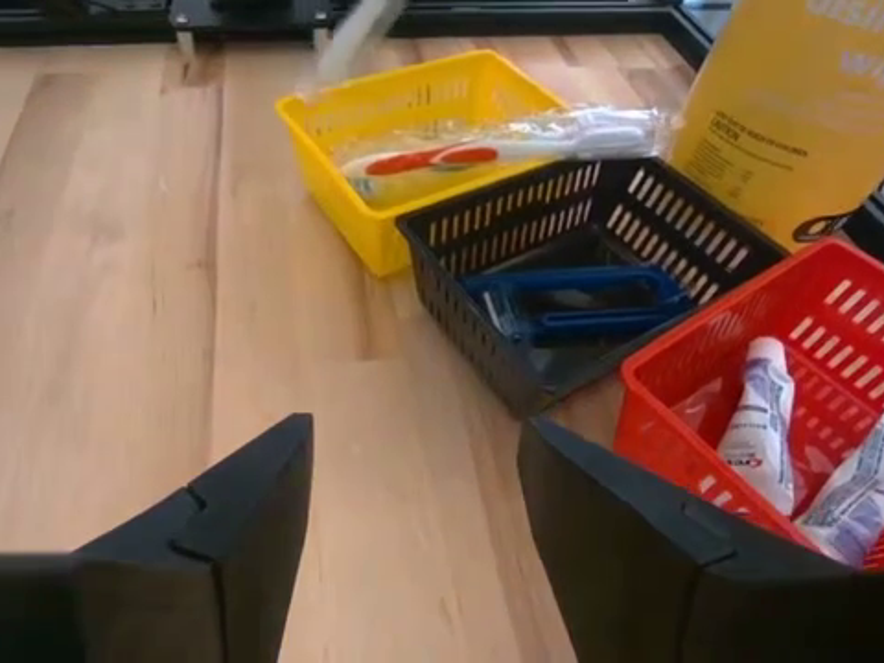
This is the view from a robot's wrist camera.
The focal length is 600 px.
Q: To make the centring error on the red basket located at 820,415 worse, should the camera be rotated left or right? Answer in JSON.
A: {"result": "left"}
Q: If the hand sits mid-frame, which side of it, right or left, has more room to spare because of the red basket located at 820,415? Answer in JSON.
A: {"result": "left"}
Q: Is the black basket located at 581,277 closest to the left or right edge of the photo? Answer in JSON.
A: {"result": "right"}
